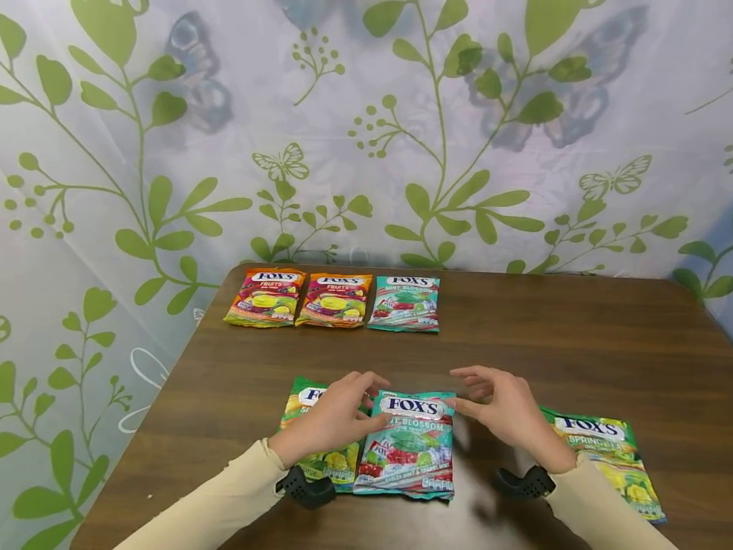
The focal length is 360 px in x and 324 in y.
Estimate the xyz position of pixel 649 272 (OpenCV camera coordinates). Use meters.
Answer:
(0.628, -0.007, 0.761)

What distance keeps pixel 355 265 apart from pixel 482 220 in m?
0.344

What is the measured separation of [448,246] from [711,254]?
525 mm

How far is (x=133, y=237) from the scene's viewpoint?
0.649 metres

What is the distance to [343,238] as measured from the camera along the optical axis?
0.845 metres

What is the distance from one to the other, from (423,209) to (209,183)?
42.6cm

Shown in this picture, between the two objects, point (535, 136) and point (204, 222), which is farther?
point (204, 222)

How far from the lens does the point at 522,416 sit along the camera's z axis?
1.323ft

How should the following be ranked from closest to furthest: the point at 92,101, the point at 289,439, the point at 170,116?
the point at 289,439 → the point at 92,101 → the point at 170,116

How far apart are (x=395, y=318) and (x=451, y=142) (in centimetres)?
36.0

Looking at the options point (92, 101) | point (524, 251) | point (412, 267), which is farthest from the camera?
point (412, 267)

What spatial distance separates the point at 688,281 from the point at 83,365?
1.166 meters

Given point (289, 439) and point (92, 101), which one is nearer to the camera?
point (289, 439)

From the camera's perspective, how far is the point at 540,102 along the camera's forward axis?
516 millimetres

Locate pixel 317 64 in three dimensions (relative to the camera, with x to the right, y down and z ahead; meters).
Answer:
(-0.074, -0.353, 0.549)

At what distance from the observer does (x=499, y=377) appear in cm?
45.9

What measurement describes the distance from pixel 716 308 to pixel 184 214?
1.080 metres

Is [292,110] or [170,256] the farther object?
[170,256]

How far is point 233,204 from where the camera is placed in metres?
0.779

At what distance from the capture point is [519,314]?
27.57 inches

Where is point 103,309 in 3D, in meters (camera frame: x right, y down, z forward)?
(-0.421, 0.061, 0.598)

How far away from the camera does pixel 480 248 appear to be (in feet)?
2.457

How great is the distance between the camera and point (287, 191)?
2.509 ft
